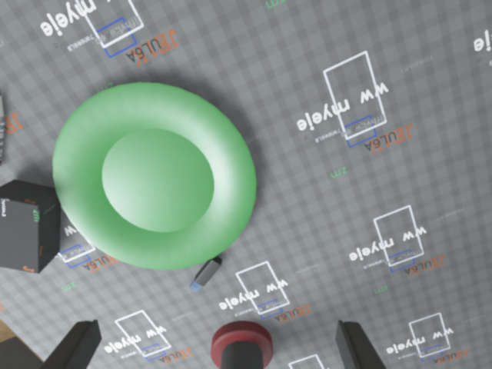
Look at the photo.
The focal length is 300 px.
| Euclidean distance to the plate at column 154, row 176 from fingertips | 253mm |
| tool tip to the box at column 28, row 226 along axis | 191mm |
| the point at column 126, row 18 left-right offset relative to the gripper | left: 103mm |
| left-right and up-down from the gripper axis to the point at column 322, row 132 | right: 95mm, then up: 24mm |
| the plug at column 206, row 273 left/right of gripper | left |
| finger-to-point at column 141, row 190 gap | 261mm |
